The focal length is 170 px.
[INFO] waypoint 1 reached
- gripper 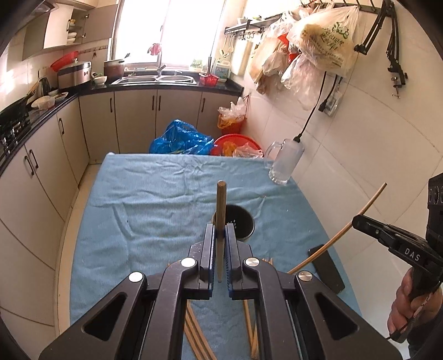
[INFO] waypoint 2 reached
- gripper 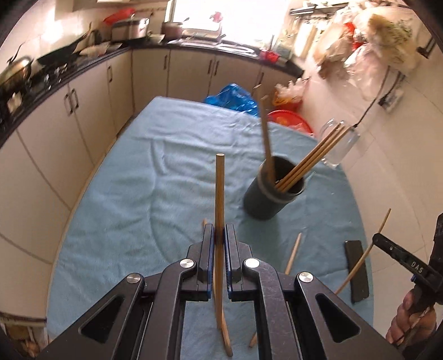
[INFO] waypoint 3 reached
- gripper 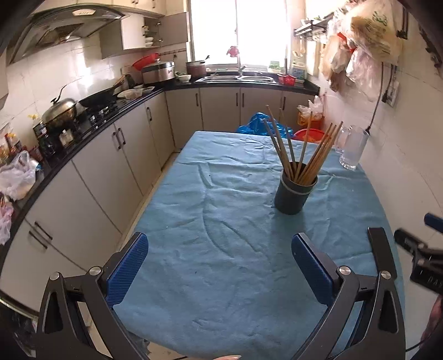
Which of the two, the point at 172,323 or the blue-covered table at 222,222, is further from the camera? blue-covered table at 222,222
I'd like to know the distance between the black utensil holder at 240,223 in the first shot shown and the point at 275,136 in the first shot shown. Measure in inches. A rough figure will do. 29
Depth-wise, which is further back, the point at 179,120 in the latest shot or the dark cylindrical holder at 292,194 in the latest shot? point at 179,120 in the latest shot
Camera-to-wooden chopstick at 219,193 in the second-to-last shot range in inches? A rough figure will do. 4
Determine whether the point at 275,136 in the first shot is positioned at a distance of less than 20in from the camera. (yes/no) No
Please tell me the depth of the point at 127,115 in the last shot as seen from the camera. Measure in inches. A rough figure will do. 39
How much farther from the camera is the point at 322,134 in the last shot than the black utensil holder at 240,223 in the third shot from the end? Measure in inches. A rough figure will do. 22
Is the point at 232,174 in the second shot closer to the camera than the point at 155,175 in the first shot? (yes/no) Yes
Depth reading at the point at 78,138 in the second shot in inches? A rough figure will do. 30
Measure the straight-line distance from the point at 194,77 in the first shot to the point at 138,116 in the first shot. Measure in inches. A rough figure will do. 27
